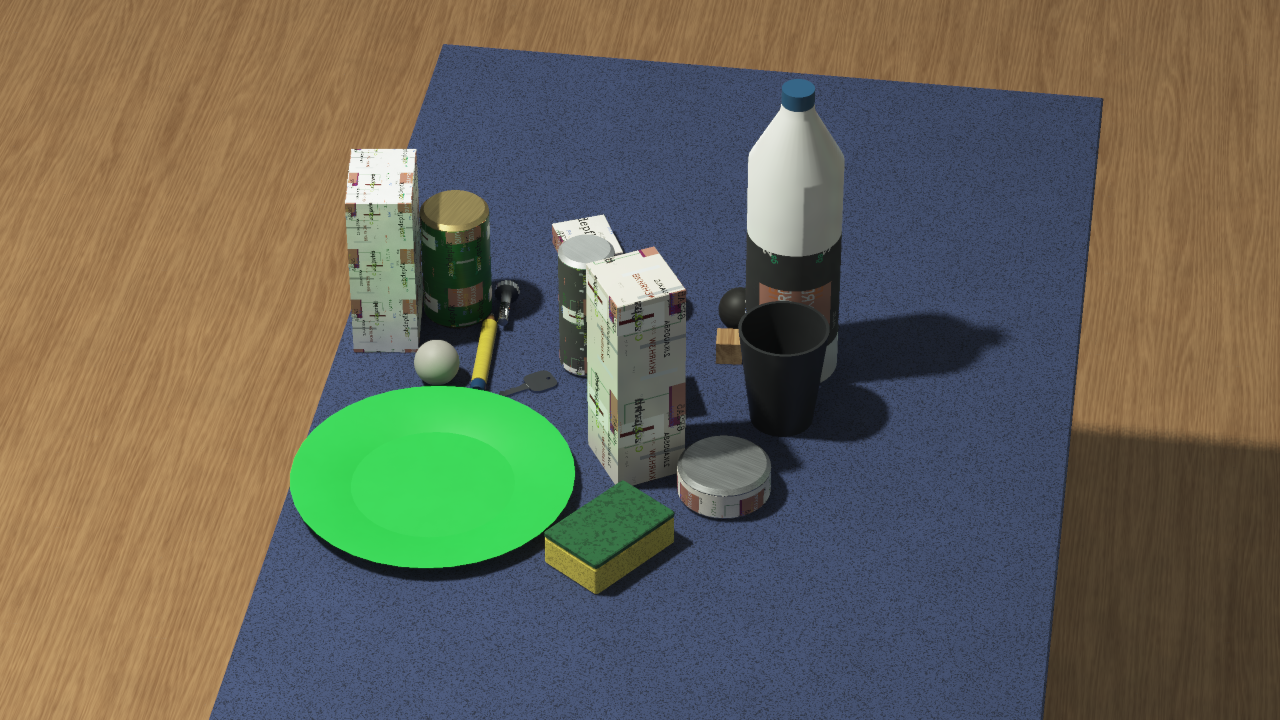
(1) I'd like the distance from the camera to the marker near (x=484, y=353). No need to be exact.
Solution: Roughly 3.6 meters
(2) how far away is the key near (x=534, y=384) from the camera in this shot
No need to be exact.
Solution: Roughly 3.6 meters
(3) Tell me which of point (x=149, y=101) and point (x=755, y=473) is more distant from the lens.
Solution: Point (x=149, y=101)
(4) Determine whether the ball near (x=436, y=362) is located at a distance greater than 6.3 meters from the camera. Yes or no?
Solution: No
